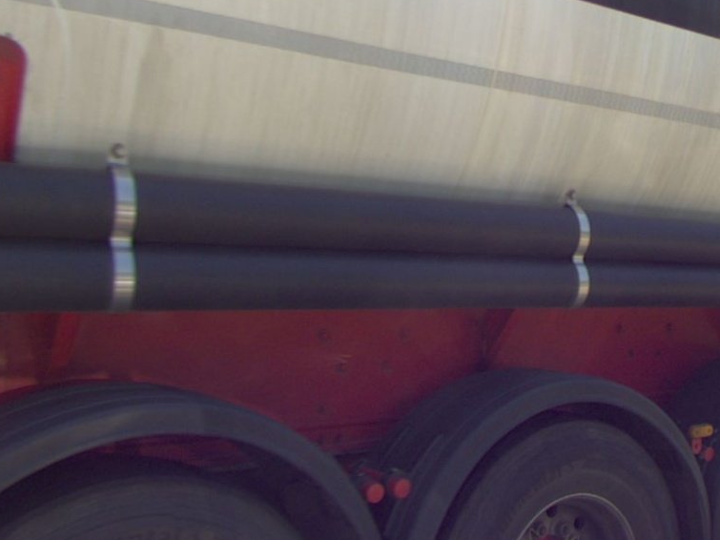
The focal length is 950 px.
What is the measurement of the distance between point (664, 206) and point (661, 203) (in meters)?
0.02

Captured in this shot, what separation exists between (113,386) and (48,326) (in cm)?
22

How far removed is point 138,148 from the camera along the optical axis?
250 centimetres

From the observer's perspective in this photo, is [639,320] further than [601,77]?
Yes

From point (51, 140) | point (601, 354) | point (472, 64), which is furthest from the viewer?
point (601, 354)

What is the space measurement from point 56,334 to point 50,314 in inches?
3.4

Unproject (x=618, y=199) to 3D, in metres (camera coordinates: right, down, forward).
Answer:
(0.94, -0.25, 3.34)

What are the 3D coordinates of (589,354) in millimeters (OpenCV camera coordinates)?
(873, 310, 3516)

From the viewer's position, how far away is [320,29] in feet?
8.59

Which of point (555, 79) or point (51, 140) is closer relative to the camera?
point (51, 140)

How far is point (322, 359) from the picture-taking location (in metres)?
3.06

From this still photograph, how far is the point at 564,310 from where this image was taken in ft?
11.6

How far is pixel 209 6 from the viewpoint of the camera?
2319 mm

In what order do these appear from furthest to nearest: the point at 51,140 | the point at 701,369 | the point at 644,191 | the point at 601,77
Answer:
the point at 701,369, the point at 644,191, the point at 601,77, the point at 51,140

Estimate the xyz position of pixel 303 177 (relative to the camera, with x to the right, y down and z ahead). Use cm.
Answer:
(-15, -25, 275)

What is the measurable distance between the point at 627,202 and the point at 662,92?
454 millimetres

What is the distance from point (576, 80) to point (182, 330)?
4.40ft

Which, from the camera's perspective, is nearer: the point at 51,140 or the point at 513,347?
the point at 51,140

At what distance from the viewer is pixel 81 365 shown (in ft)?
8.96

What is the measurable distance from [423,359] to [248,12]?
52.4 inches

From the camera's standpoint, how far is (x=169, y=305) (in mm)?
2609

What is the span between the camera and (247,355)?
9.30 feet

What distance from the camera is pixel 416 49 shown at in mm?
2566
